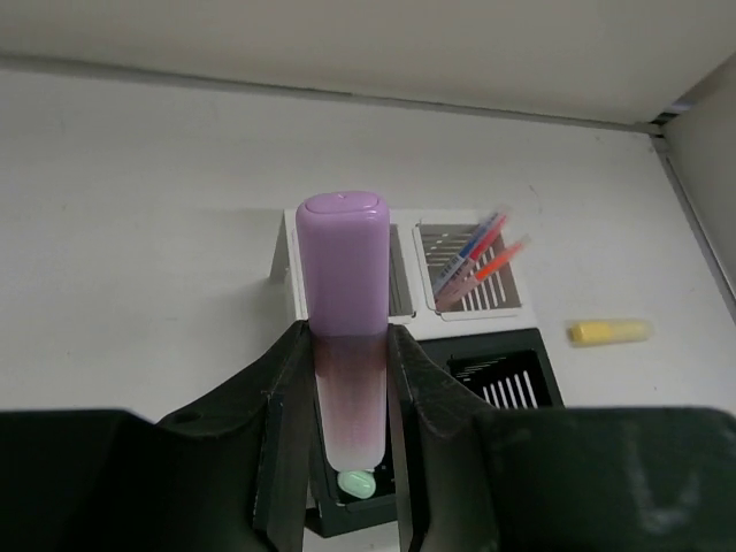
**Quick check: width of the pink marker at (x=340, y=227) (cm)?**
2 centimetres

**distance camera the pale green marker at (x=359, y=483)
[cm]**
26 centimetres

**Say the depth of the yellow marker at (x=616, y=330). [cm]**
52 centimetres

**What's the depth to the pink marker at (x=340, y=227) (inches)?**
4 inches

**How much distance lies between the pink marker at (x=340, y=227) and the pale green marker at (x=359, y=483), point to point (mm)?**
203 millimetres

